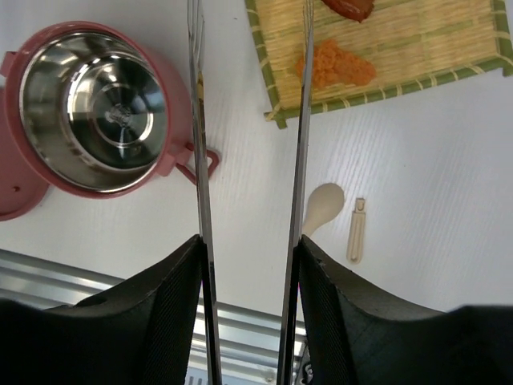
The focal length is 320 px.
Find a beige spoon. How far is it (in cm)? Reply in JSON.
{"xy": [326, 200], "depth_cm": 32.7}
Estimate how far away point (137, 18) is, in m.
0.30
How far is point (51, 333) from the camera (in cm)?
4.1
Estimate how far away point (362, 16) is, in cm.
26.9
